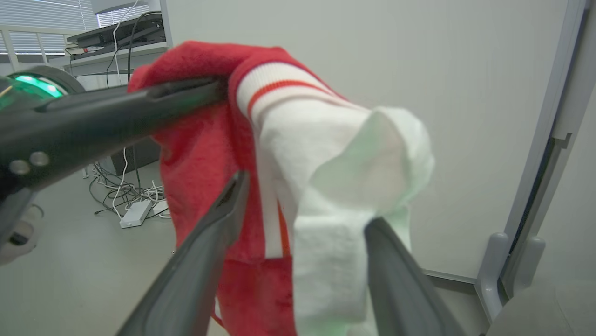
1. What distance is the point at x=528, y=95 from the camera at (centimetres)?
44.6
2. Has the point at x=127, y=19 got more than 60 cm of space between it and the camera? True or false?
true
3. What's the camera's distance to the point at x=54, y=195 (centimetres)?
142.9
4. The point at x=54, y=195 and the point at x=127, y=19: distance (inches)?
51.3
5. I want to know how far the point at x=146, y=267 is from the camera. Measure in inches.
32.6
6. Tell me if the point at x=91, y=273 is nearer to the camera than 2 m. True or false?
true
